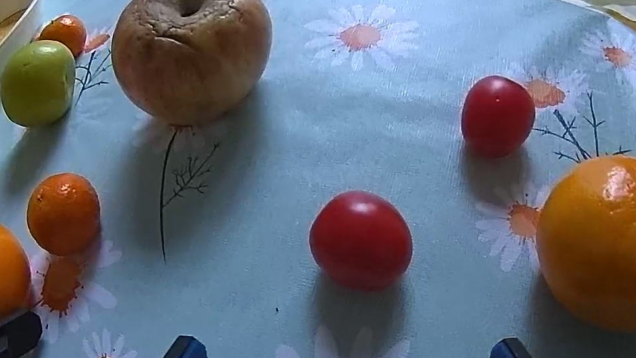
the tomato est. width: 3.3 cm.
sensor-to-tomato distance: 12.5 cm.
